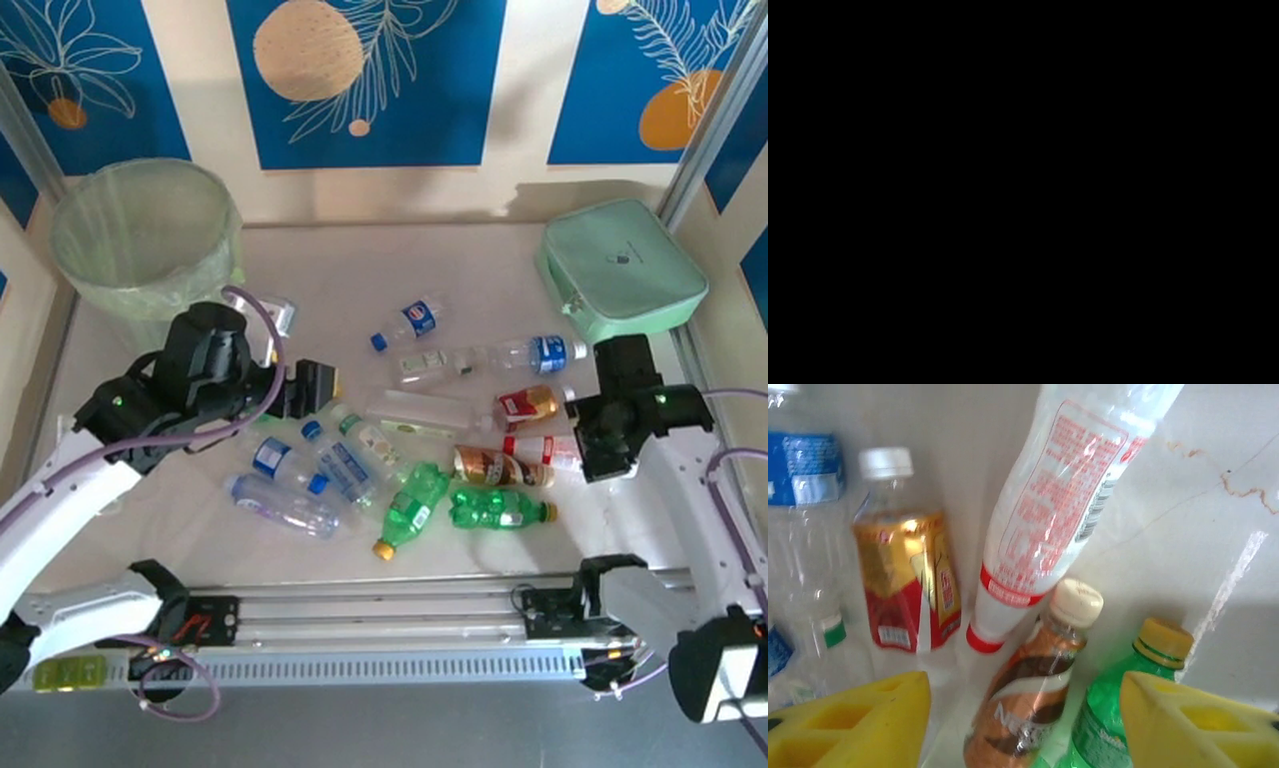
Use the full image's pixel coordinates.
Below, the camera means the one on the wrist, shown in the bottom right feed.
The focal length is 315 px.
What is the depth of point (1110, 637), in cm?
22.2
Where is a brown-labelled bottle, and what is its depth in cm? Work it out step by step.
Location: (1012, 700)
Endpoints: (1005, 665), (1066, 696)
Size in the image = √((1066 - 1005)² + (696 - 665)²) = 68 px
Actual size ≈ 4.6 cm
Depth = focal length · actual size / size in the image = 315 · 4.6 / 68 = 21.3 cm
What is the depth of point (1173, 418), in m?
0.163
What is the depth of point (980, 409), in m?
0.193
